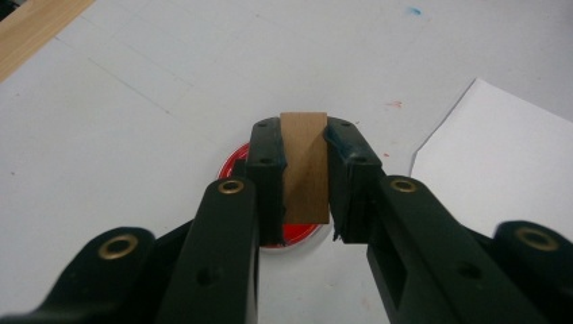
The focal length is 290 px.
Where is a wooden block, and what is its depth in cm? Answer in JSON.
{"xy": [303, 124], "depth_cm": 10.1}
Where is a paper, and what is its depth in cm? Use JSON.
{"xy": [493, 162], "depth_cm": 20.2}
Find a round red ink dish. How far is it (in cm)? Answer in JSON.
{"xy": [297, 232], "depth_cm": 18.3}
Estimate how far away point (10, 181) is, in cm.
22.7
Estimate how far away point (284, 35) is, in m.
0.255
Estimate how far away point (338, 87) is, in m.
0.233
